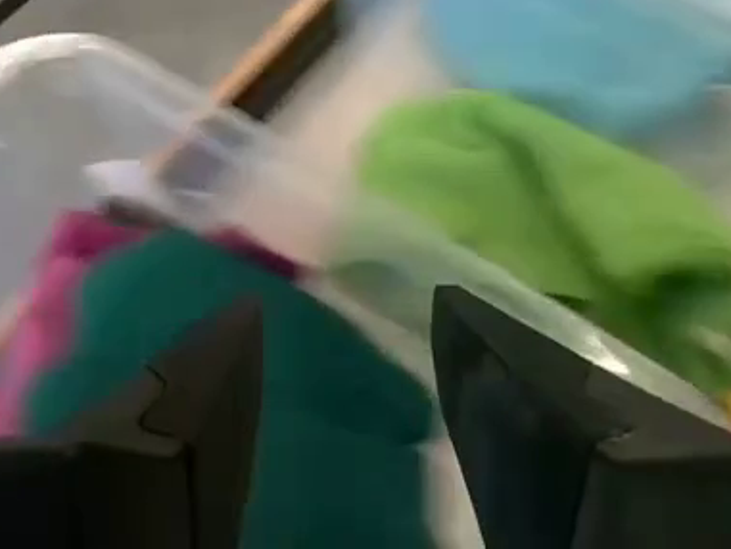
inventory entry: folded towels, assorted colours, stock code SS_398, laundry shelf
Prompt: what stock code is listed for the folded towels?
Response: SS_398

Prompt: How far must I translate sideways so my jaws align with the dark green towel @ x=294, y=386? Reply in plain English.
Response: Compared with the fingertips, the dark green towel @ x=294, y=386 sits off to the side by 0.011 metres left.

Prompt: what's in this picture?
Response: a blurry close-up of a dark two-fingered gripper over a clear plastic bin, with colourful cloths in and around it.

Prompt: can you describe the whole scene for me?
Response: two dark gripper fingers reach in from the bottom of the frame toward a see-through plastic bin. a dark teal cloth and a pink one are on the left, while a bright green cloth and something light blue are on the right. the shot is quite blurry, and a strip of brown edging shows near the top.

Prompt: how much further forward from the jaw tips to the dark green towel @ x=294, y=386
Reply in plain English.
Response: Along the tool axis, the dark green towel @ x=294, y=386 sits beyond the tool tip by 0.037 metres.

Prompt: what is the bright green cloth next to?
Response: it's next to the rim of the clear plastic bin.

